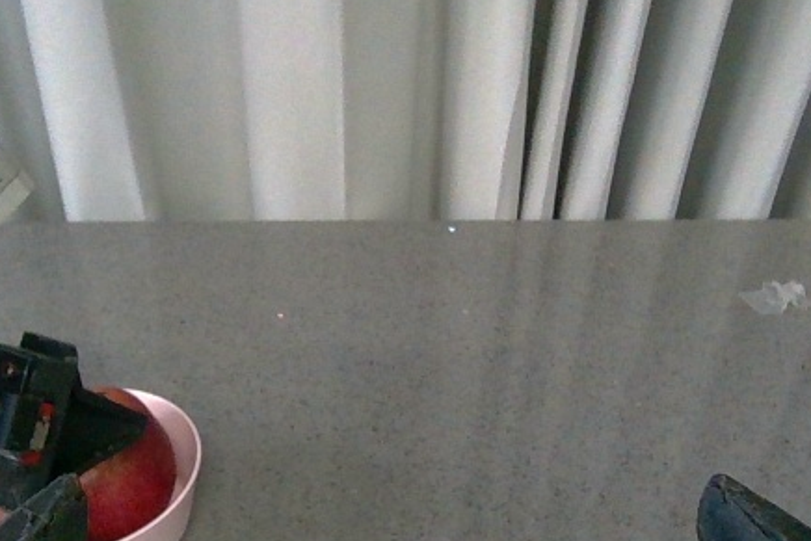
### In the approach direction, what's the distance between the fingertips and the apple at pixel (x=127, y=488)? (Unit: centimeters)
19.0

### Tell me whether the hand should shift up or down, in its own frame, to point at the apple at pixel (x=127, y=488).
down

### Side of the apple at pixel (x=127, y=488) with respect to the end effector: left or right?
left

